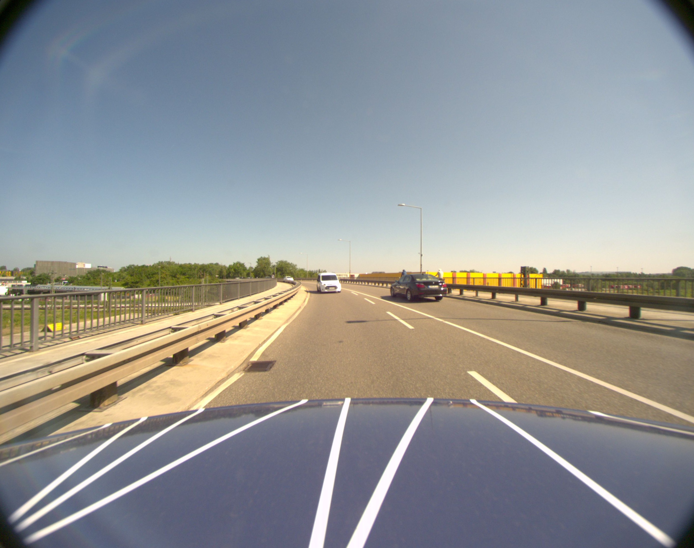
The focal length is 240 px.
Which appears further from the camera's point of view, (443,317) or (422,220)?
(422,220)

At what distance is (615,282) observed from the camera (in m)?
9.05

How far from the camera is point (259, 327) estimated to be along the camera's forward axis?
24.4 ft

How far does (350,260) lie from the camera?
5084cm

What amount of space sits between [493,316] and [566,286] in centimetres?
513

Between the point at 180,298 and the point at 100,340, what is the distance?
279 cm

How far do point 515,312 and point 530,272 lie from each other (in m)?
10.3

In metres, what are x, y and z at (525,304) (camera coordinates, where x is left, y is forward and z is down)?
(-7.84, 10.78, 1.21)

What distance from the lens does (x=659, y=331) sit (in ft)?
18.6

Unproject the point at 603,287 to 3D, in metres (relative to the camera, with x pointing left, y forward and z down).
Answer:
(-10.14, 9.70, 0.44)

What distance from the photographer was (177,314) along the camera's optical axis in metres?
8.10

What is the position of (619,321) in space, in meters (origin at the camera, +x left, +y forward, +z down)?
(-7.59, 6.81, 1.26)

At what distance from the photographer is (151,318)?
7241mm

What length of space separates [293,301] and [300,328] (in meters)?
7.28

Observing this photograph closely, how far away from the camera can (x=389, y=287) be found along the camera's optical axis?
26.9 m

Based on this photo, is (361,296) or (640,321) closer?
(640,321)

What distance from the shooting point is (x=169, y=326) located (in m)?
7.15

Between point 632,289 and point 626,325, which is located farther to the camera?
point 632,289

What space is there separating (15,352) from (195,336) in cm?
398

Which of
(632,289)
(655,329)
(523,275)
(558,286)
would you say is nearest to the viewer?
(655,329)

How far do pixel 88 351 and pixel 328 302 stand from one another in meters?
10.6

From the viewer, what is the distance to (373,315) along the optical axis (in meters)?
9.84

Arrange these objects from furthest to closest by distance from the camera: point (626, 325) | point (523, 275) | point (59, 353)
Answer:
1. point (523, 275)
2. point (626, 325)
3. point (59, 353)
